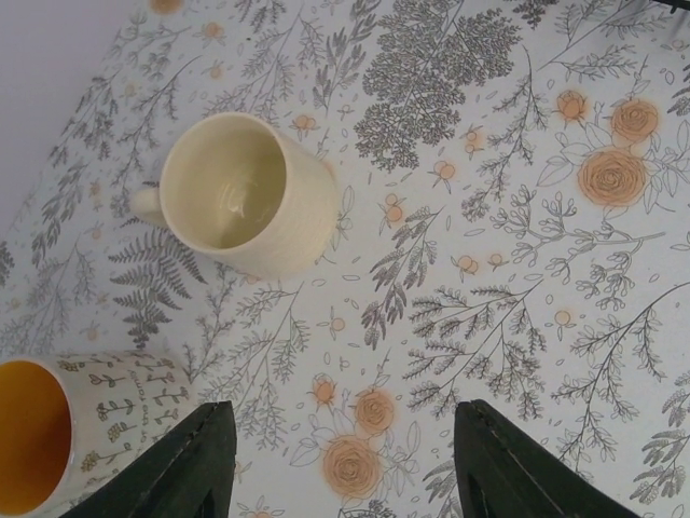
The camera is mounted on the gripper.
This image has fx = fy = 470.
Sliding the handle seen at <146, 199> over to the patterned cup seen at <51, 401> would move it in the image in this vertical direction: down.
To avoid the handle seen at <146, 199>, the gripper should sidestep right.
With the camera unmoved, the horizontal direction the patterned cup seen at <51, 401> must move in to be centred is right.
